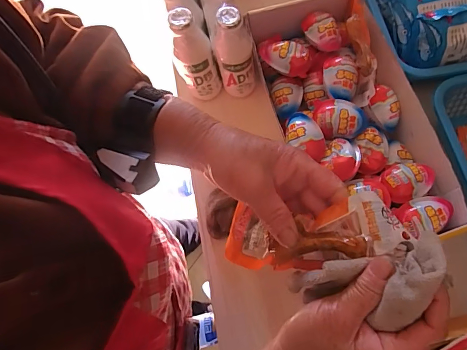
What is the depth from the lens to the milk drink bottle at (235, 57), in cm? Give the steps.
Edges: (230, 5), (237, 97)
Real size parallel to the image plane ~ 12.6 cm
Apparent size = sqrt((237 - 230)**2 + (97 - 5)**2) = 92 px
Focal length ~ 360 px
Depth = focal length * real size / apparent size = 360 * 12.6 / 92 = 49.3 cm
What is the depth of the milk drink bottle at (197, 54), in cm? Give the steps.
Edges: (178, 7), (204, 100)
Real size parallel to the image plane ~ 13.2 cm
Apparent size = sqrt((204 - 178)**2 + (100 - 7)**2) = 97 px
Depth = focal length * real size / apparent size = 360 * 13.2 / 97 = 49.0 cm
